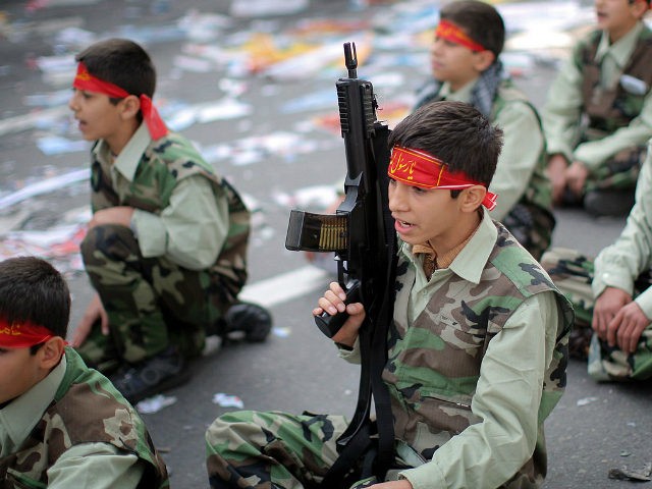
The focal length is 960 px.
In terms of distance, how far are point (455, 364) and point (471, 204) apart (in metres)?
0.44

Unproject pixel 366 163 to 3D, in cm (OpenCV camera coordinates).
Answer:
(11, -23, 269)

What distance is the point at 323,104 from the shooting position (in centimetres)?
812

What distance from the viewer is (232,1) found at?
1216cm

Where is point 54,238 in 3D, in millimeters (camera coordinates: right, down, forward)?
(-1549, -32, 5504)

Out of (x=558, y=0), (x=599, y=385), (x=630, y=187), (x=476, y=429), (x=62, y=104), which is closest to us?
(x=476, y=429)

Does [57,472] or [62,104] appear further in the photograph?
[62,104]

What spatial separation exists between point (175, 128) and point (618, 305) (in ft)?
15.7

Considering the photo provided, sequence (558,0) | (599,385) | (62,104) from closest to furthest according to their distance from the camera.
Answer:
(599,385) → (62,104) → (558,0)

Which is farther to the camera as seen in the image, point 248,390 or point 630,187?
point 630,187

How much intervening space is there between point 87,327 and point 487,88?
213 cm

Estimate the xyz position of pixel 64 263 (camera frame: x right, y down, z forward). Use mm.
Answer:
(-1406, 101, 5191)

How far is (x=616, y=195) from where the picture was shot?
547 centimetres

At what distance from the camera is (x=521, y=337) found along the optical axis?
244cm

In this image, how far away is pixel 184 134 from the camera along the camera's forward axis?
743cm

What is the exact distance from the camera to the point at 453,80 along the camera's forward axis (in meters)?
4.64

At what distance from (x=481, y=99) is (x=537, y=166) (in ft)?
1.35

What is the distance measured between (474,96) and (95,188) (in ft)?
5.92

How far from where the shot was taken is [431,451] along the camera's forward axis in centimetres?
266

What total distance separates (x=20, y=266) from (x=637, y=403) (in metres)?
2.23

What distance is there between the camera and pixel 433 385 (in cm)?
265

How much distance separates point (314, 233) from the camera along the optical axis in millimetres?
2629

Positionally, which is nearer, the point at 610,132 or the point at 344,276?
the point at 344,276
